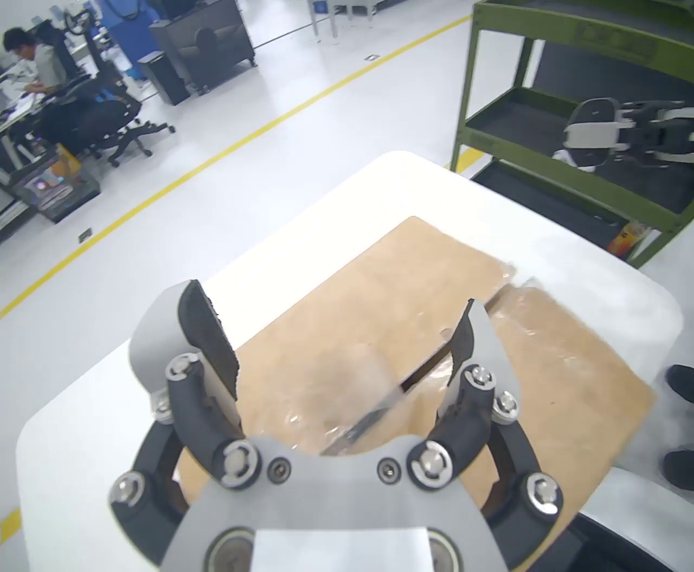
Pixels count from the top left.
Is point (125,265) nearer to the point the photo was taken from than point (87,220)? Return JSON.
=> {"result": true}
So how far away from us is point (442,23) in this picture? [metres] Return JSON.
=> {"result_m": 2.53}
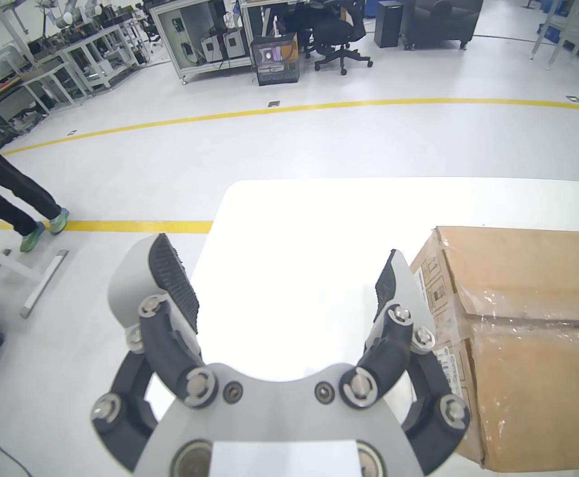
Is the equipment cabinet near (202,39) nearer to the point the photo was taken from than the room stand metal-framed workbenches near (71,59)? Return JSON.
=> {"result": true}
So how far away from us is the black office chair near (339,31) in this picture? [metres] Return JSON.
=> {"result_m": 2.15}
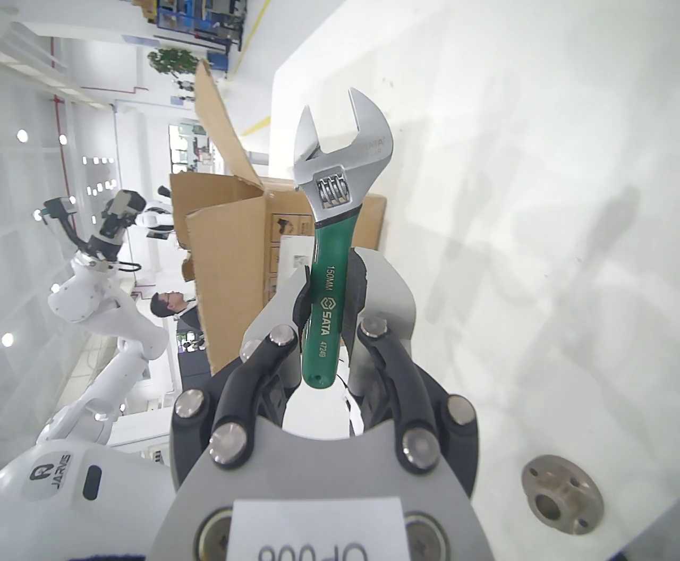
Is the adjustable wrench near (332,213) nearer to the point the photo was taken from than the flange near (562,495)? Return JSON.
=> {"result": true}
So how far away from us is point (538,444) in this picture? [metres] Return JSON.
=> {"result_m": 0.18}
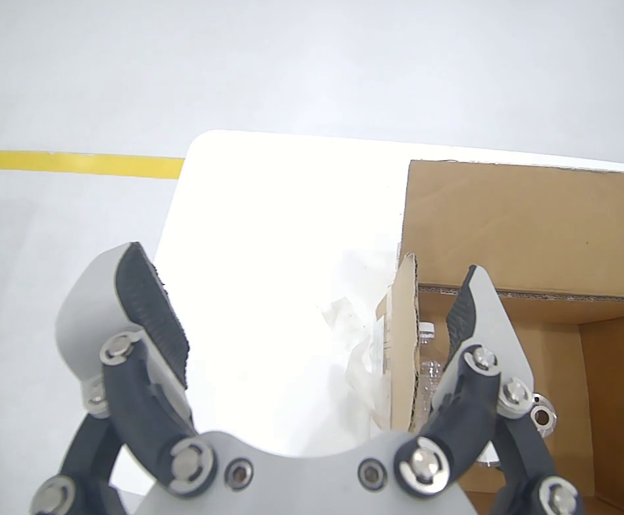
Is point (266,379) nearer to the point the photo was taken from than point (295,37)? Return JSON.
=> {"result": true}
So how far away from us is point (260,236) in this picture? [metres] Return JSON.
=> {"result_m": 0.51}
